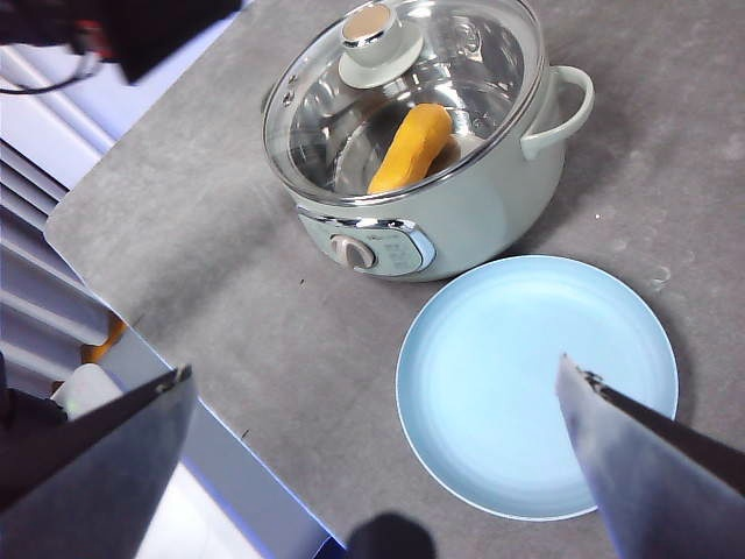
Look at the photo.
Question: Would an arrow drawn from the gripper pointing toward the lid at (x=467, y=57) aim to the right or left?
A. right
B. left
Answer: A

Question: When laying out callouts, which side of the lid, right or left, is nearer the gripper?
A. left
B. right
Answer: A

